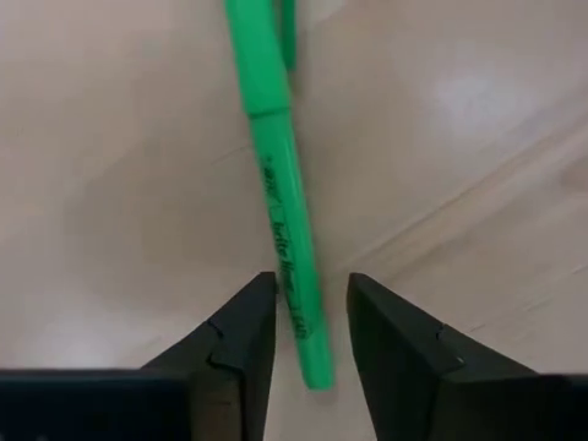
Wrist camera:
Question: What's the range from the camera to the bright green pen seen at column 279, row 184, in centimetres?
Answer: Somewhere near 9.6 centimetres.

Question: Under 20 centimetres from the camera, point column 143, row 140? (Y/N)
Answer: Y

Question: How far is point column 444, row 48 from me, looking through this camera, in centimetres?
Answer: I'd estimate 10.0 centimetres.

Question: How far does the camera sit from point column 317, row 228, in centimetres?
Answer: Close to 11.0 centimetres.

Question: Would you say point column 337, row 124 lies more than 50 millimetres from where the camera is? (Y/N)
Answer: Y

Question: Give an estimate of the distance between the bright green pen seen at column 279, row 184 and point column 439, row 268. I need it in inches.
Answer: Best guess: 2.0 inches.

